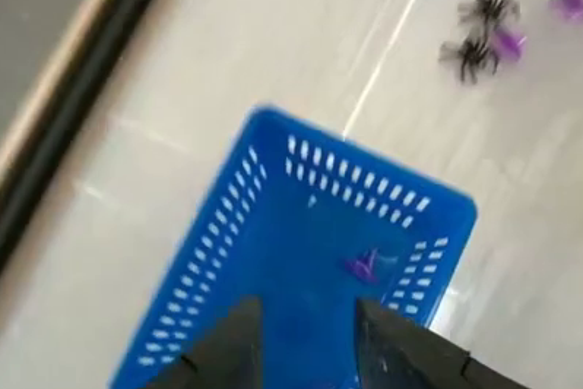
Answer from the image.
Query: If a marble started at the small purple trinket at <570, 2> and rolled straight toward the right edge of the photo, would it cross the photo's centre line?
Result: No
Query: Put a dot at the midpoint of the black spider at <472, 53> and the small purple trinket at <570, 2>: is the small purple trinket at <570, 2> to the dot's left or right?
Result: Right
Query: Suppose a hand presses on the camera-view right side of the black spider at <472, 53> and shoves it sideways; will the black spider at <472, 53> go away from the gripper or toward the gripper?
Result: Toward the gripper
